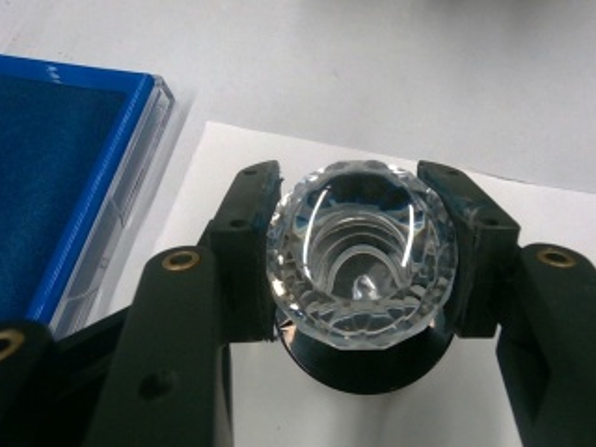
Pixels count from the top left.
additional distance pixel x=51, y=311 beyond pixel x=244, y=203: 1.4 inches
additional distance pixel x=203, y=99 beyond pixel x=446, y=285: 3.1 inches
dist pixel x=481, y=298 to pixel x=354, y=289: 1.1 inches
